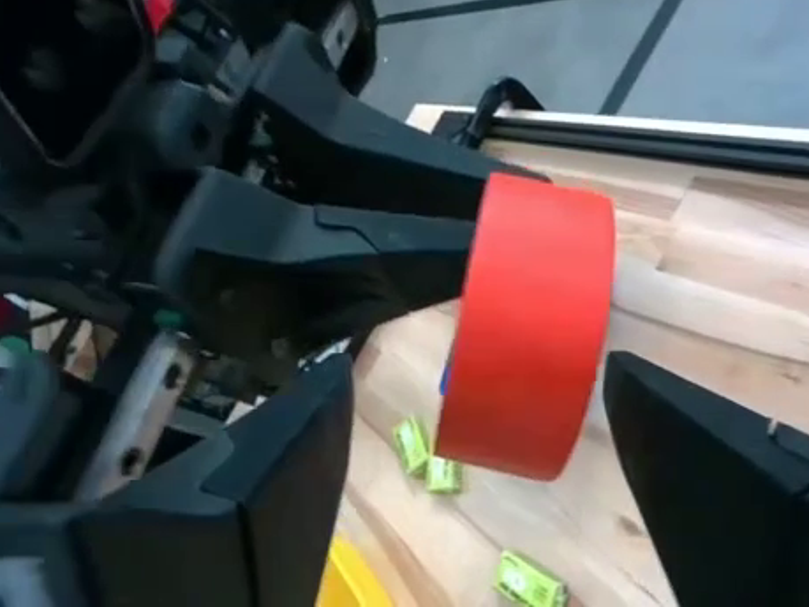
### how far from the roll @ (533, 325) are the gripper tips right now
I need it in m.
~0.015 m

